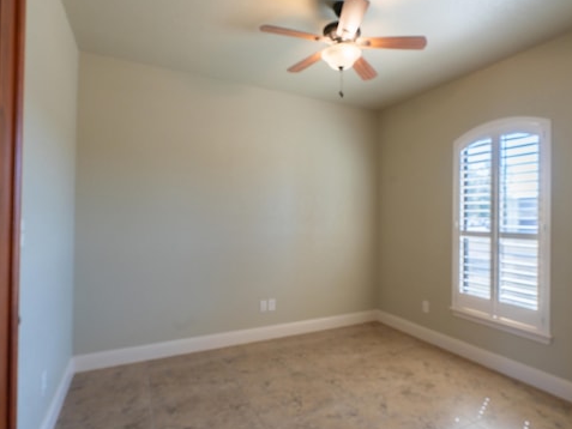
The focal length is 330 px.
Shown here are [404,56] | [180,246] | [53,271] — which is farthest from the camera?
[180,246]

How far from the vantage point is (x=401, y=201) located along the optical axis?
402cm

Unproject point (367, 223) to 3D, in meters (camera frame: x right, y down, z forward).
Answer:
(1.12, 0.12, 4.41)

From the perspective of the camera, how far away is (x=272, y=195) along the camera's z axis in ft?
12.8

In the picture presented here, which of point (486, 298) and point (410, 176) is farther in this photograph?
point (410, 176)

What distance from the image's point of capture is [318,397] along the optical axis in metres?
2.55

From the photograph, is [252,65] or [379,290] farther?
[379,290]

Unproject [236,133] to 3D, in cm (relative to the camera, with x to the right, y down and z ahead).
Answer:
(-51, -88, 372)

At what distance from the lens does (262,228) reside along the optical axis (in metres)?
3.85

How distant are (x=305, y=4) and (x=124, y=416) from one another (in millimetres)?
3085

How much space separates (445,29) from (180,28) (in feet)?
6.71

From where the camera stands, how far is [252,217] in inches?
150

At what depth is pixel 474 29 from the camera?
2.37m

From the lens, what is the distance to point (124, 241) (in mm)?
3307

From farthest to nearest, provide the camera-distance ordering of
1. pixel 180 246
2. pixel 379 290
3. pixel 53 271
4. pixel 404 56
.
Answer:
pixel 379 290, pixel 180 246, pixel 404 56, pixel 53 271

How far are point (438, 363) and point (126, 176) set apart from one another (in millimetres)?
3410

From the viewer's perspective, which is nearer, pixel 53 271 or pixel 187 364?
pixel 53 271

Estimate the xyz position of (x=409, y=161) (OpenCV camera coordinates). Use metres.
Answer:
(1.51, -0.65, 3.89)

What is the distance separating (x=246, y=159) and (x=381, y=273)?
231cm

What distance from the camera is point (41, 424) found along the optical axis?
83.8 inches

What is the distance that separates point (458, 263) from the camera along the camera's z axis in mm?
3196

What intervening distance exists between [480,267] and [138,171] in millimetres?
3366

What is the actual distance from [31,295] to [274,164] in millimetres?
2508
